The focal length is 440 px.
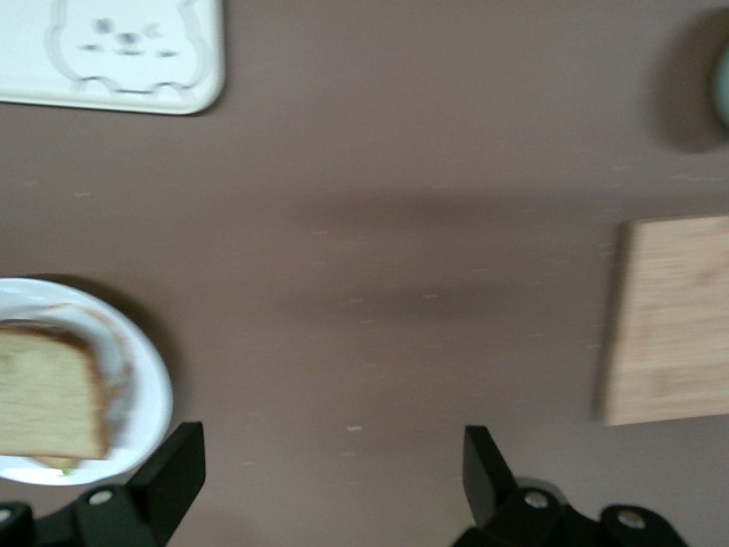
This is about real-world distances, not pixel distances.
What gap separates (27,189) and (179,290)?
15.1cm

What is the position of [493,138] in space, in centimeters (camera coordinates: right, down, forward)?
(11.4, -12.3, 39.6)

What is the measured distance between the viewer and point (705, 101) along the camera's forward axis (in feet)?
1.31

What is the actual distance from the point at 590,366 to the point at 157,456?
0.48 metres

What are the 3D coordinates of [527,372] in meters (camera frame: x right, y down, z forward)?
(0.177, 0.107, 0.484)

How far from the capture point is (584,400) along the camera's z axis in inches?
19.81

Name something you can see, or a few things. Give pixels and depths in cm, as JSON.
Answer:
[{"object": "plate", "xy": [146, 393], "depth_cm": 42.6}]

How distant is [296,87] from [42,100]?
0.20 metres

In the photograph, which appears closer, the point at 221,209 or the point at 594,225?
the point at 221,209

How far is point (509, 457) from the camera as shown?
52.3 cm

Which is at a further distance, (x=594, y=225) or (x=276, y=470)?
(x=276, y=470)

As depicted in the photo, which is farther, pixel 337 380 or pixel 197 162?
pixel 337 380

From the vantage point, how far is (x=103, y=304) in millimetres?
387

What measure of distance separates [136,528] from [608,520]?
10.2cm

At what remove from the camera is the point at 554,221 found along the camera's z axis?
427 mm

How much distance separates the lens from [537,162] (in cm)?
40.7

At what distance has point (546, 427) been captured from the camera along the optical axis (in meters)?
0.51

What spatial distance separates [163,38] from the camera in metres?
0.35
